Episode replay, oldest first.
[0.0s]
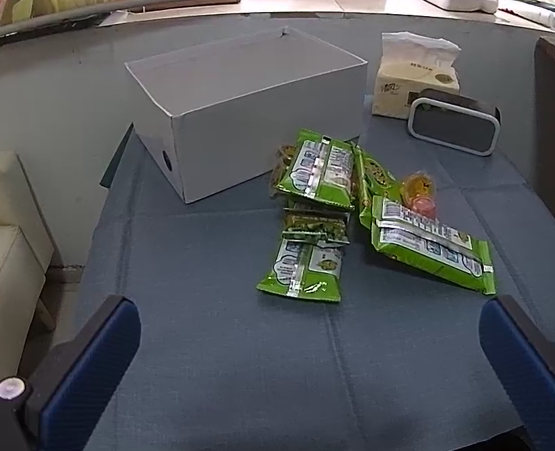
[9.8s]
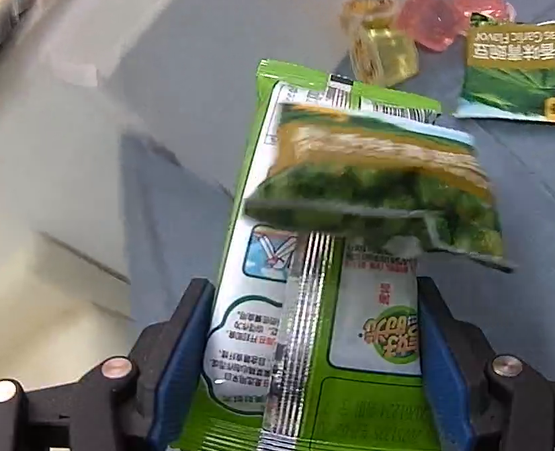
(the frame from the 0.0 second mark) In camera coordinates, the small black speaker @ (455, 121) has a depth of 21.5 inches.
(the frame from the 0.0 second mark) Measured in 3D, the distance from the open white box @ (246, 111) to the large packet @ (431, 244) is 9.9 inches.
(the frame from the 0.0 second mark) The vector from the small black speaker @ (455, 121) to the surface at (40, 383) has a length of 23.4 inches.
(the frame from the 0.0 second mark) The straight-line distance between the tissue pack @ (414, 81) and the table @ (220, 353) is 19.1 inches.
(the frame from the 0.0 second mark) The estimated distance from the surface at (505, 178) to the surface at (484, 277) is 8.1 inches.
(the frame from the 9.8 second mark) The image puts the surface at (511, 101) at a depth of 6.9 inches.
